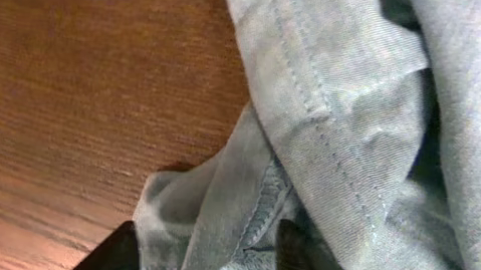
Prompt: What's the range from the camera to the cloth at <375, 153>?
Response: 89 millimetres

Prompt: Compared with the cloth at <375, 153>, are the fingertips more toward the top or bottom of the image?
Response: bottom

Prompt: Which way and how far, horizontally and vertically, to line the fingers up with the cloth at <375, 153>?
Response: right: 46 millimetres; up: 25 millimetres

